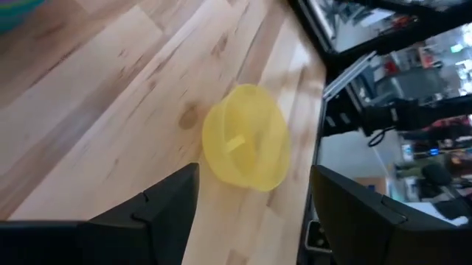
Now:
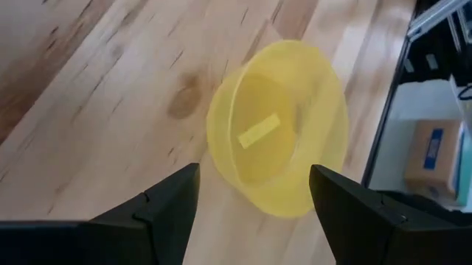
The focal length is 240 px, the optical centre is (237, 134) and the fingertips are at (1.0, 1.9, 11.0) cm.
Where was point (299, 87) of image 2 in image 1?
[257, 119]
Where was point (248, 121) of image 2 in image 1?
[229, 135]
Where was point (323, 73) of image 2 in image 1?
[271, 111]
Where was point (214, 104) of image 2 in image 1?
[207, 121]
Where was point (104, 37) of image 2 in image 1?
[146, 76]
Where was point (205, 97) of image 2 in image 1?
[200, 118]
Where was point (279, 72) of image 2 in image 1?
[243, 107]
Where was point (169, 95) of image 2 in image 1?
[179, 114]
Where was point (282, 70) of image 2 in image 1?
[245, 106]
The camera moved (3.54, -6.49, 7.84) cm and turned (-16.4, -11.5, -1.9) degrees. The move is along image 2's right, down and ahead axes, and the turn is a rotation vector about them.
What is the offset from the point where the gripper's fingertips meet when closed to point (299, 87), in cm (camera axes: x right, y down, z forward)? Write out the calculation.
Match in image 1: (257, 119)
Lens distortion: small
Corrected for the turn = (257, 119) rotated by (16.4, 11.5, 1.9) degrees = (312, 46)
Shift in y = 46 - 87 = -41 px
Pixels from centre = 46 - 134 = -88 px
Depth = (focal length * move down - pixels from centre * move ahead) / shift = (240 * (-6.49) - (-88) * 7.84) / (-41) = (-1557.6 - (-689.92)) / (-41) = -867.68 / (-41) = 21.2 cm
Right of the camera = (x - centre x) * depth / focal length = (299 - 237) * 21.2 / 240 = 5.5 cm
Down from the camera = (y - centre y) * depth / focal length = (87 - 134) * 21.2 / 240 = -4.2 cm
From the fingertips = (right, down, depth) - fingertips = (5.5, -4.2, 21.2) - (1.0, 1.9, 11.0) = (4.5, -6.1, 10.2) cm
Between the fingers? no
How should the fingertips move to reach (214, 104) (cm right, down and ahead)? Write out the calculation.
Match in image 1: (207, 121)
Lens distortion: small
Corrected for the turn = (207, 121) rotated by (16.4, 11.5, 1.9) degrees = (257, 49)
Shift in y = 49 - 104 = -55 px
Pixels from centre = 49 - 134 = -85 px
Depth = (focal length * move down - pixels from centre * move ahead) / shift = (240 * (-6.49) - (-85) * 7.84) / (-55) = (-1557.6 - (-666.4)) / (-55) = -891.2 / (-55) = 16.2 cm
Right of the camera = (x - centre x) * depth / focal length = (214 - 237) * 16.2 / 240 = -1.6 cm
Down from the camera = (y - centre y) * depth / focal length = (104 - 134) * 16.2 / 240 = -2.0 cm
From the fingertips = (right, down, depth) - fingertips = (-1.6, -2.0, 16.2) - (1.0, 1.9, 11.0) = (-2.6, -3.9, 5.2) cm
Between the fingers? no
